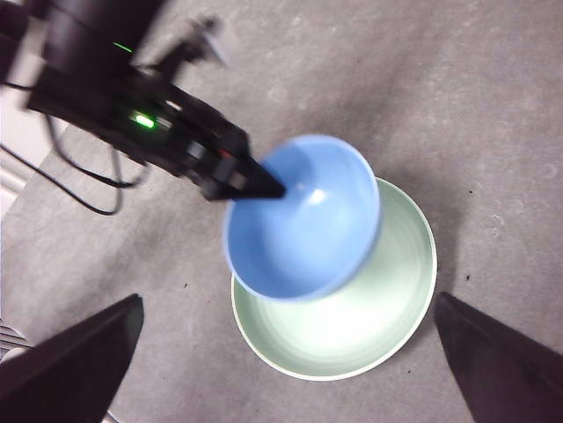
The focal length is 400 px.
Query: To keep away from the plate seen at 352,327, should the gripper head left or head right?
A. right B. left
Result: B
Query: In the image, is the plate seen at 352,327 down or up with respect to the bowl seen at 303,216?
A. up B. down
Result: B
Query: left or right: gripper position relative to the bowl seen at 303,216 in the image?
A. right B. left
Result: B
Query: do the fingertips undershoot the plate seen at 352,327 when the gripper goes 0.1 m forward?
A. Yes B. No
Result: A
